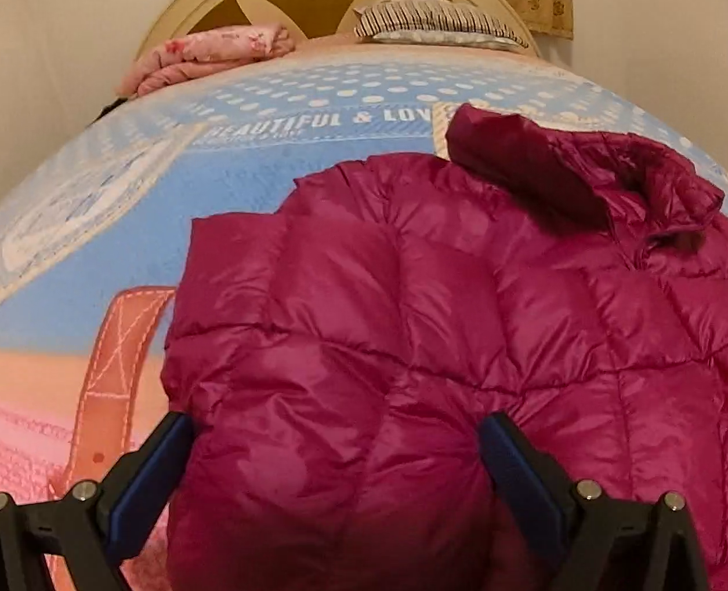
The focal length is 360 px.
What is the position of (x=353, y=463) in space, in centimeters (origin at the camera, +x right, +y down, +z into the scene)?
(-0.2, 5.0, 9.7)

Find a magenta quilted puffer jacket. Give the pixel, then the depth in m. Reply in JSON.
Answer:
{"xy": [459, 324], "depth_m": 0.128}

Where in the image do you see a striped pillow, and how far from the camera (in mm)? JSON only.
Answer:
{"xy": [435, 23], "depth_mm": 949}

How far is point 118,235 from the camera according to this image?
0.761ft

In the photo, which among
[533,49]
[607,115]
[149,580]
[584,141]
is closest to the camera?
[149,580]

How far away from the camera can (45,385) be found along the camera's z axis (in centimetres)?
13.6

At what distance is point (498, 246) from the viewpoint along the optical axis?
165mm

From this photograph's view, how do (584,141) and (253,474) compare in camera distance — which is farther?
(584,141)

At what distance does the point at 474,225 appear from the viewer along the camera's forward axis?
17.3 centimetres

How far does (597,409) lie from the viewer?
0.329 feet

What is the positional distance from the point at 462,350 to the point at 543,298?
0.050m

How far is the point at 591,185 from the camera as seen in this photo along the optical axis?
166 millimetres

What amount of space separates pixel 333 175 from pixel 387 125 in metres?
0.200

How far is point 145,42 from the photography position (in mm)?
1060

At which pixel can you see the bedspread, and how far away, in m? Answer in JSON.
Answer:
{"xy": [82, 266], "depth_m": 0.210}

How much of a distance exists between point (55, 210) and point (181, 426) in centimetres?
41.1

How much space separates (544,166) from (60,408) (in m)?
0.295

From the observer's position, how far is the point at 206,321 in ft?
0.383

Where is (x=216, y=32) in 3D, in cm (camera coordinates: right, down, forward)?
(-42.1, -80.8, 78.5)

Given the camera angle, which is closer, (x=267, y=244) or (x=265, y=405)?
(x=265, y=405)

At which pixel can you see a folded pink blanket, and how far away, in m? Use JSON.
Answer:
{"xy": [205, 57], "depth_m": 0.799}
